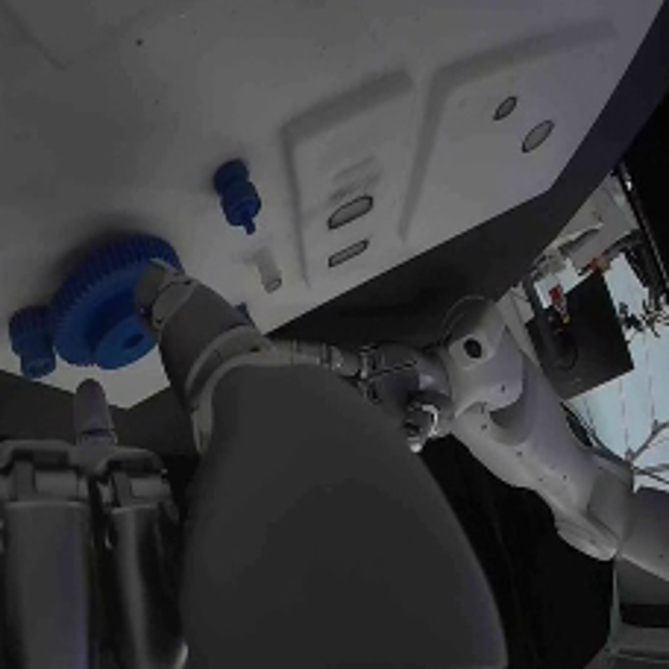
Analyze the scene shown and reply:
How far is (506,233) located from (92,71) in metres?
0.380

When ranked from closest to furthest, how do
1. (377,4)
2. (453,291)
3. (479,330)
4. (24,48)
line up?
1. (24,48)
2. (377,4)
3. (479,330)
4. (453,291)

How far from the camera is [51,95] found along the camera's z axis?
3.02 inches

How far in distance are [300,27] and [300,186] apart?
0.058 m

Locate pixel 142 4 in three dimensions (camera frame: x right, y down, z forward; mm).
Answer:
(-33, -56, 65)

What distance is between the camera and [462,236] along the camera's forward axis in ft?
1.095

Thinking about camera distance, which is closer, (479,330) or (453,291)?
(479,330)

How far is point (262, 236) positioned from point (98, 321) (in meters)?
0.084

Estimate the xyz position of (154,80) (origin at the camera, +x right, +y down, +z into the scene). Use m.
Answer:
(-0.045, -0.058, 0.094)

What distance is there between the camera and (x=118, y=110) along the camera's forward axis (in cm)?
9.4

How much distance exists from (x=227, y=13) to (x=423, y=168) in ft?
0.416

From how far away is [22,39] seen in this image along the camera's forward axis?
0.062 metres

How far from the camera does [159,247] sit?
14.2cm

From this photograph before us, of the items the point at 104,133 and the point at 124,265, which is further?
the point at 124,265

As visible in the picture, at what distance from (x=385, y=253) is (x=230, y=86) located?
0.176 m

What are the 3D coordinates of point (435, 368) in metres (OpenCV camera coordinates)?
(0.107, 0.026, 0.422)

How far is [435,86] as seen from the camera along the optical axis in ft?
0.512

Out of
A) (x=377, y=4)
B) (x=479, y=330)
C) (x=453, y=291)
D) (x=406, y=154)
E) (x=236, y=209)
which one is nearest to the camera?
(x=377, y=4)

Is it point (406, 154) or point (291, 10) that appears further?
point (406, 154)

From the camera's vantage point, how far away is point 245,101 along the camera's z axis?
0.119m

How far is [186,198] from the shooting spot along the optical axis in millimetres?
139

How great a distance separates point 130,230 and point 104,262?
1.5 cm

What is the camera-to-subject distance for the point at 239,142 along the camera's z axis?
0.132 meters
